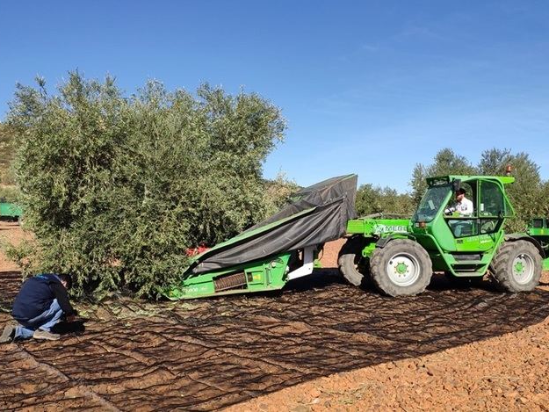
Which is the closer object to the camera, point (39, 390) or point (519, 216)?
point (39, 390)

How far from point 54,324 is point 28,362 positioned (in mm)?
1084

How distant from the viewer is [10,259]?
8659 mm

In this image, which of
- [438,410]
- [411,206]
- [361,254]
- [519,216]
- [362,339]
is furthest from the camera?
[411,206]

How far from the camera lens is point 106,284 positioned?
27.4ft

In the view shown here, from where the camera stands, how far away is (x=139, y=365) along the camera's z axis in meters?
5.19

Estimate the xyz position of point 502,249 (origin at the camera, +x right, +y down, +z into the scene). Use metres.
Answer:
(4.35, 0.82, 9.40)

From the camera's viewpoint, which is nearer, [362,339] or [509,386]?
[509,386]

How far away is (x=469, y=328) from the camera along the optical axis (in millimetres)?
6644

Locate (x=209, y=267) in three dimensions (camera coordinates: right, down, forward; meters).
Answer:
(-1.08, 1.03, 8.41)

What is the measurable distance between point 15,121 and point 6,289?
3199mm

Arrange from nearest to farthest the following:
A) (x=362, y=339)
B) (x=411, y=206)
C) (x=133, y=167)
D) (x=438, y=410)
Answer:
(x=438, y=410)
(x=362, y=339)
(x=133, y=167)
(x=411, y=206)

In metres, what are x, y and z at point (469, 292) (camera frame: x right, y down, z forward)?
(3.72, 1.64, 9.43)

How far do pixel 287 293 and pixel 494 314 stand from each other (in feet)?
11.8

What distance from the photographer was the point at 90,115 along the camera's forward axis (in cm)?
820

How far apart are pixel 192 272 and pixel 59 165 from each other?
2.71 meters

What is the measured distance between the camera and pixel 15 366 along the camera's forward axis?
17.4 ft

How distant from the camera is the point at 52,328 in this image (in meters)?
6.43

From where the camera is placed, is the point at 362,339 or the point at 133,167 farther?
the point at 133,167

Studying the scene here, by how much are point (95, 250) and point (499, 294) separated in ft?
23.4

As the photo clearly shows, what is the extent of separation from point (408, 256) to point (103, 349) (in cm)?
550

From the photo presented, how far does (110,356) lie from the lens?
5553mm
